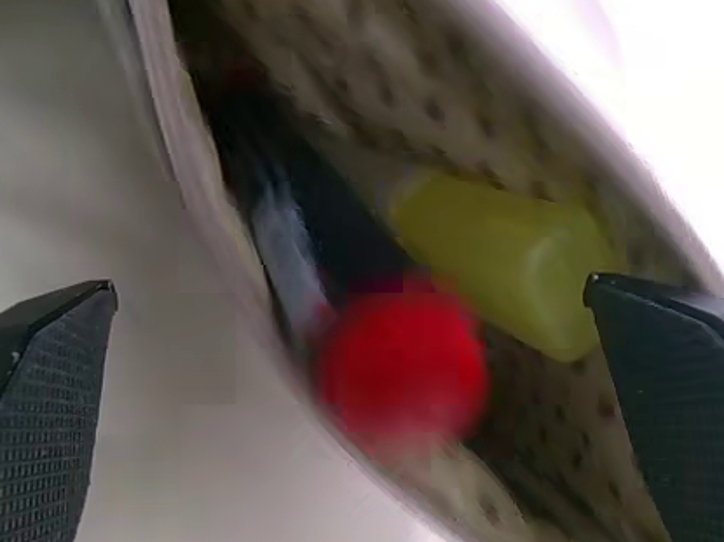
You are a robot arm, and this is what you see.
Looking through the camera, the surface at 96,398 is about 9.1 cm away.
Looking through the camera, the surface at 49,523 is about 7.0 cm away.
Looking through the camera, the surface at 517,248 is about 11.4 cm away.
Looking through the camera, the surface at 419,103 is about 11.2 cm away.
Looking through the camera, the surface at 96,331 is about 9.1 cm away.
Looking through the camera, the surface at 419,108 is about 11.3 cm away.
